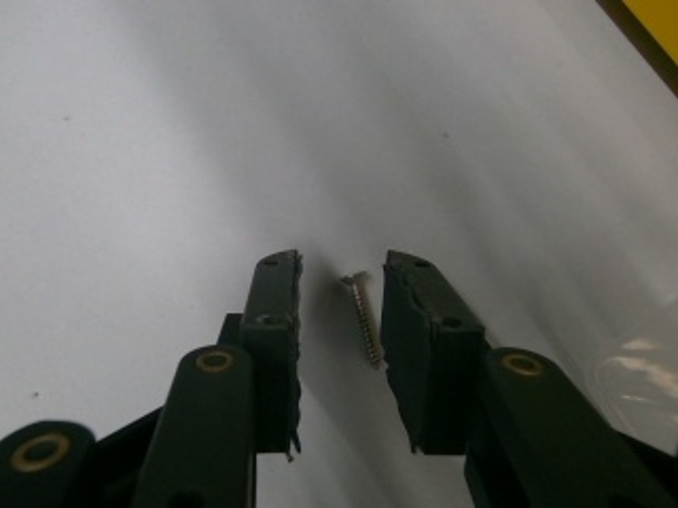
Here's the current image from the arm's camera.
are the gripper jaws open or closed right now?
The gripper jaws are open.
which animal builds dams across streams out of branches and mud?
The beaver
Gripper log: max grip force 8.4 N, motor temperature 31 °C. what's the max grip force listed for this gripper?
The gripper's max grip force is listed as 8.4 N.
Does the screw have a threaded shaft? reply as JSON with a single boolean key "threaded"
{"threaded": true}
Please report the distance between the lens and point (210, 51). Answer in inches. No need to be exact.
5 inches
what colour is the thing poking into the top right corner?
Yellow, with a dark edge
